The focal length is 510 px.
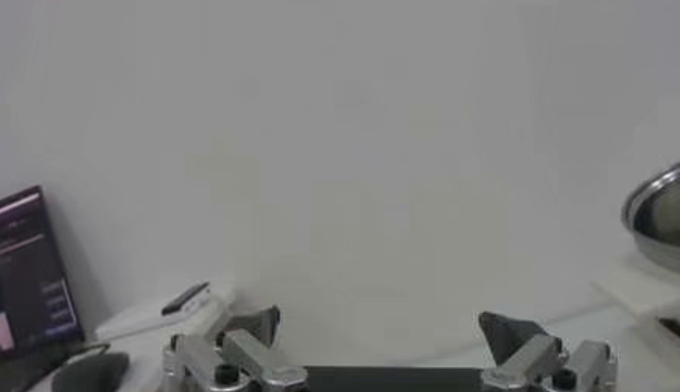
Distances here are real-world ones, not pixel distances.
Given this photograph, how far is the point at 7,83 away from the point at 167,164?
0.28 m

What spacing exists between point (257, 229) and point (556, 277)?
434mm

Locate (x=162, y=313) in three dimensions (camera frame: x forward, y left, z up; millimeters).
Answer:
(719, 245, -162)

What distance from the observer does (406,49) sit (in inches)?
26.84

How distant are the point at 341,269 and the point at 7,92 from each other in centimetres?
58.0

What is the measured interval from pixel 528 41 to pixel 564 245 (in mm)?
279

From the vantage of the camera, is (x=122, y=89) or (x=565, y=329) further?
(x=122, y=89)

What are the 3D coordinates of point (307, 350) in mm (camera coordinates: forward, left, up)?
(792, 49, -238)

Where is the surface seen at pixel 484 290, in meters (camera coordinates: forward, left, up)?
(0.724, -0.207, -0.134)

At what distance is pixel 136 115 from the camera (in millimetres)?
769

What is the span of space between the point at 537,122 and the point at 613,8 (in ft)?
0.54

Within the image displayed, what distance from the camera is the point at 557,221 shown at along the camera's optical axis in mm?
688

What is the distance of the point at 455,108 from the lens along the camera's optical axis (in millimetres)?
685

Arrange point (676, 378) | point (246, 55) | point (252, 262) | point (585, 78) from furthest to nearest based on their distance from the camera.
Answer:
point (252, 262)
point (246, 55)
point (585, 78)
point (676, 378)

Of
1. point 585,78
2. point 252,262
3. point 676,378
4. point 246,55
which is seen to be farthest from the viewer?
point 252,262

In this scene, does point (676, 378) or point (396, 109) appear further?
point (396, 109)

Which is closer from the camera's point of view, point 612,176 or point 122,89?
point 612,176

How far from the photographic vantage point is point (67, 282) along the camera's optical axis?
2.641 feet

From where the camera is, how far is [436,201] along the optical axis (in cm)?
71.3

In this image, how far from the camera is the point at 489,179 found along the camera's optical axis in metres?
0.69

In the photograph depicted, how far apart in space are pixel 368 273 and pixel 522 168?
0.26 meters

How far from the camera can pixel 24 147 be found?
2.662 ft

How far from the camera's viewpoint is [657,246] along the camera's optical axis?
34.2 cm
